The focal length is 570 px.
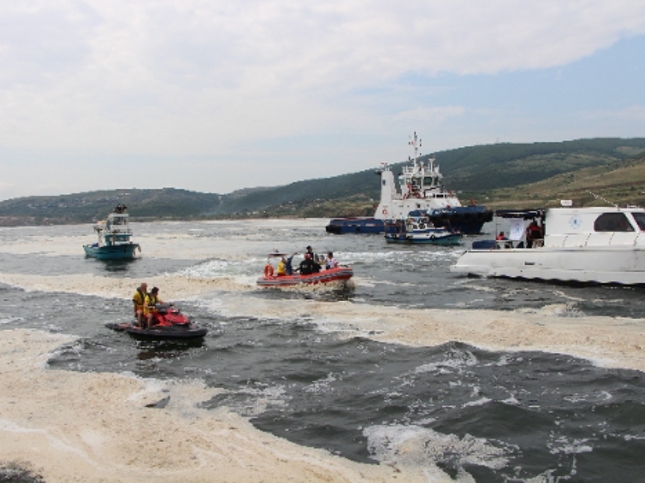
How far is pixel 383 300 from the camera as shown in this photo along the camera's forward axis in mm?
21335

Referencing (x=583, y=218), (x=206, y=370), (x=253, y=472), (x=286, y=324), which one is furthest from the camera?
(x=583, y=218)

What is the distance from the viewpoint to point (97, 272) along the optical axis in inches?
1338

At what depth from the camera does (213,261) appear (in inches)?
1494

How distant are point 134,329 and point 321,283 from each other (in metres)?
9.78

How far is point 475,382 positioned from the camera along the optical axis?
1134cm

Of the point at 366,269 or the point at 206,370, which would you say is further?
the point at 366,269

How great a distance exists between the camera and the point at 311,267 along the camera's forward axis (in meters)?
24.1

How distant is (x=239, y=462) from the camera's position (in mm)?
7829

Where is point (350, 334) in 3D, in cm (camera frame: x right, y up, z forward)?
(74, -253, 1545)

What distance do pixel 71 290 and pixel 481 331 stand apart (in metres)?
19.0

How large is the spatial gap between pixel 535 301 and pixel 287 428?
1337 cm

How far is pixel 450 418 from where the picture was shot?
9.62 meters

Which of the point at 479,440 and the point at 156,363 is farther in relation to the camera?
the point at 156,363

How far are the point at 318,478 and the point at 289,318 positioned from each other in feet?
34.7

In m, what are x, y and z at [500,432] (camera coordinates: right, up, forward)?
(2.81, -3.03, 9.14)

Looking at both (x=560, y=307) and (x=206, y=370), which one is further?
(x=560, y=307)

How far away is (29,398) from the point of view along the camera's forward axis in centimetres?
1061

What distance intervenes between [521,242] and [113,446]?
21941mm

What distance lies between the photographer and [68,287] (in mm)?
26716

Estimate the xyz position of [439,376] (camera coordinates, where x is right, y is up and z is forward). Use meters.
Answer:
(2.41, -2.77, 11.82)

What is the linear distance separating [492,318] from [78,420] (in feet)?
39.6

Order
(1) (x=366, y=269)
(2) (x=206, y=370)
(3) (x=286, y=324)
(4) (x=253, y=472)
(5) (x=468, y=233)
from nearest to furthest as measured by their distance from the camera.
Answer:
(4) (x=253, y=472)
(2) (x=206, y=370)
(3) (x=286, y=324)
(1) (x=366, y=269)
(5) (x=468, y=233)
